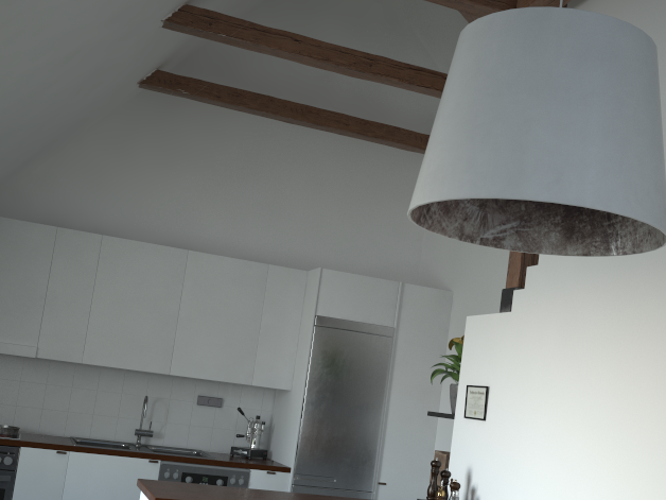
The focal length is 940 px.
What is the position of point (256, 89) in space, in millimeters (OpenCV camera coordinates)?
(-607, -1271, 7644)

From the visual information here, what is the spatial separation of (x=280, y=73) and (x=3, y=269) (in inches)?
105

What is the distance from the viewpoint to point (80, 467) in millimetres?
6213

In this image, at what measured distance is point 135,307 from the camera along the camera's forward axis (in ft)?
22.0

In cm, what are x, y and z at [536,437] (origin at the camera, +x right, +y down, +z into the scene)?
(96, 89, 436)

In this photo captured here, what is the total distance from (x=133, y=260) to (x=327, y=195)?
175 cm

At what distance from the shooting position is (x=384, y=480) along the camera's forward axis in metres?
6.82

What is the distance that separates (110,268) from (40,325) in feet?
1.99

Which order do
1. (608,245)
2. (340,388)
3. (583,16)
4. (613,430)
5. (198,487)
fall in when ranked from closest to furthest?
1. (583,16)
2. (608,245)
3. (613,430)
4. (198,487)
5. (340,388)

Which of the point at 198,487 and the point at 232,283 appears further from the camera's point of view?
the point at 232,283

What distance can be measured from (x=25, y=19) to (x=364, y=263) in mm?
4269

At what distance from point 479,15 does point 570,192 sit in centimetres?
295

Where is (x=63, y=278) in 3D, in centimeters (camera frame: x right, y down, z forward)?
(-185, 20, 659)

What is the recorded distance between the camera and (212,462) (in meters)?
6.47

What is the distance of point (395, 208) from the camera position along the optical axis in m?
7.89

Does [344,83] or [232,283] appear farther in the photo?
[344,83]

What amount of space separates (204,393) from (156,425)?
425 millimetres

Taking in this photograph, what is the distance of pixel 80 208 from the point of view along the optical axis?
23.4 feet

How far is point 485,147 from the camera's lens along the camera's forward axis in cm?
227

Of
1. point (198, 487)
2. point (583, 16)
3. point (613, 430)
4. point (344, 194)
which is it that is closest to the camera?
point (583, 16)

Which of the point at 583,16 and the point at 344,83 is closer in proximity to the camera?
the point at 583,16

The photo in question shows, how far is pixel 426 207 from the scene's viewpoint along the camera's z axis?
2687mm

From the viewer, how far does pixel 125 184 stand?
23.8 ft
